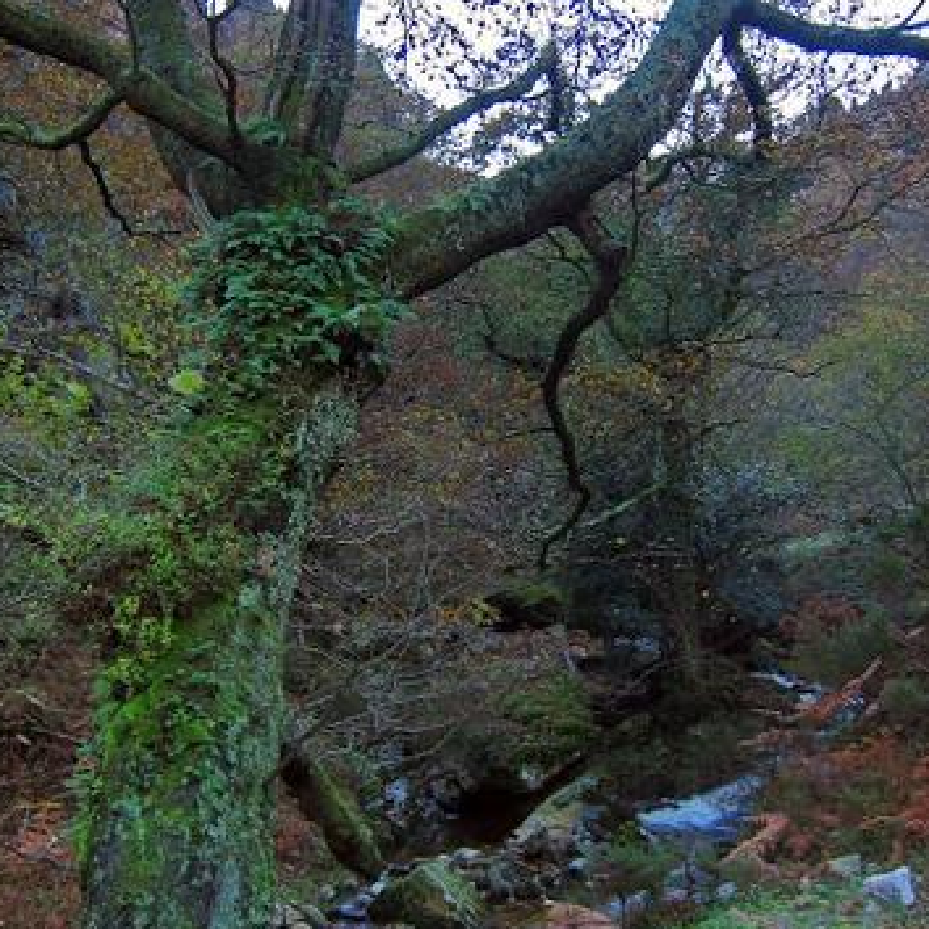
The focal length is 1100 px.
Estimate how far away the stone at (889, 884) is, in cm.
512.5
